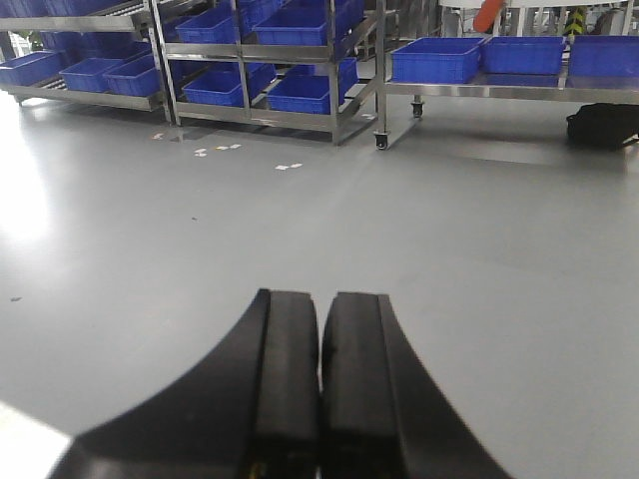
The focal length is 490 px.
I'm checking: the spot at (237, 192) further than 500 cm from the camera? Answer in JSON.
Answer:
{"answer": false}
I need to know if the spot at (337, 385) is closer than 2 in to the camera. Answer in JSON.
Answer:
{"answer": false}
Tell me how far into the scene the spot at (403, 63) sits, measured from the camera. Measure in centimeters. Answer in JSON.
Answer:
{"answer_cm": 266.5}
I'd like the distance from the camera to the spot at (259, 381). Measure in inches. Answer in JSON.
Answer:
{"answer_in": 3.4}
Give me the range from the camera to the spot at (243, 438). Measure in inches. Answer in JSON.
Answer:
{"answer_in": 2.7}
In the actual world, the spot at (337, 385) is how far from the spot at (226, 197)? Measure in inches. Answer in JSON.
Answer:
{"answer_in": 91.3}
